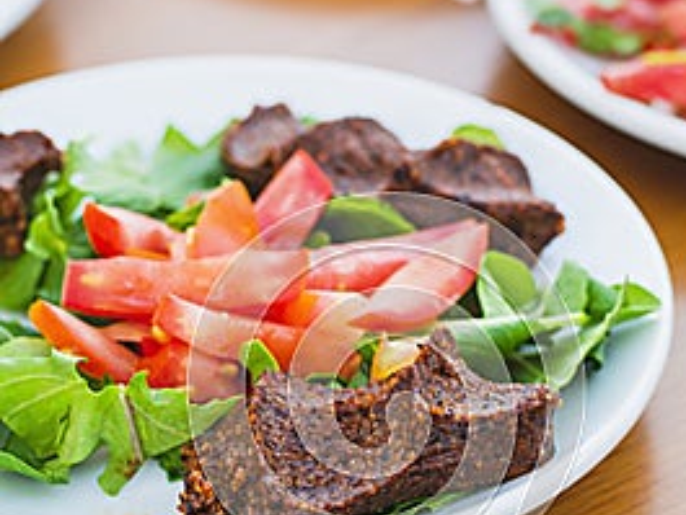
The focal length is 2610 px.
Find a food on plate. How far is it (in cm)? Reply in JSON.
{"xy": [358, 449], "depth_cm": 59.1}
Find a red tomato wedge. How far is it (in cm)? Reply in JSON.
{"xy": [182, 280], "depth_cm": 63.3}
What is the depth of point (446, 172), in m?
0.684
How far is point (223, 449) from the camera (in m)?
0.592
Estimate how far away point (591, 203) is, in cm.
68.5
